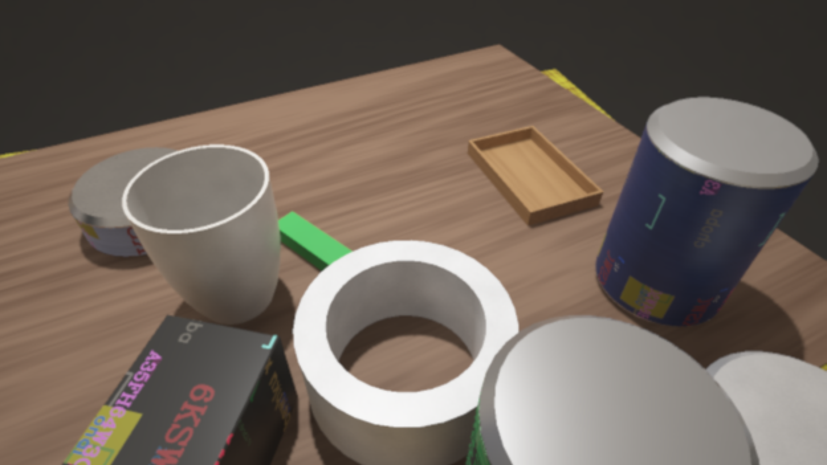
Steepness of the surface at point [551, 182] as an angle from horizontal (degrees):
0°
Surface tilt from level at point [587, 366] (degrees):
0°
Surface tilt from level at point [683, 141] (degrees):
1°
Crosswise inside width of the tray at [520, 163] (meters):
0.056m
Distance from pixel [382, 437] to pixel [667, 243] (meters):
0.168m
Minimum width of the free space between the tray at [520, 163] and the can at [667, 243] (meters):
0.037m
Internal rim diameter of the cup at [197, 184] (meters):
0.066m
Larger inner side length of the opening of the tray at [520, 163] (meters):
0.091m
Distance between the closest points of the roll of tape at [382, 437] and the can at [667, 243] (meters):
0.079m
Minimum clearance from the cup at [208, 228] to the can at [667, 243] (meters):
0.188m
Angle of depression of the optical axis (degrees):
44°
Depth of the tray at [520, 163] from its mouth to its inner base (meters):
0.011m
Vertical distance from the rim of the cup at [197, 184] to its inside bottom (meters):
0.084m
